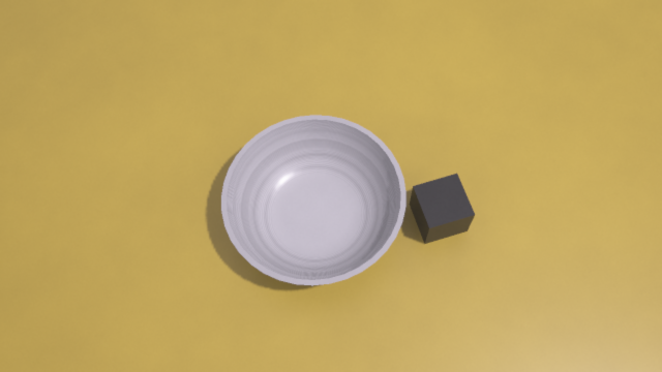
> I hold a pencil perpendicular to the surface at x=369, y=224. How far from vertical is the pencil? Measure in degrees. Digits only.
37
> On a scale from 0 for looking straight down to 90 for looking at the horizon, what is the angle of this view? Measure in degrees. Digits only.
24
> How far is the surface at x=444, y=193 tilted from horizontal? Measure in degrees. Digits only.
0
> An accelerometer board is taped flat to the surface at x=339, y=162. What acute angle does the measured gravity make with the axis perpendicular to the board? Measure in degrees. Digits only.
40
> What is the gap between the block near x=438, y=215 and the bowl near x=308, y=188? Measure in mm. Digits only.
6
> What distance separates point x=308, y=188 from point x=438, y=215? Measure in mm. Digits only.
83
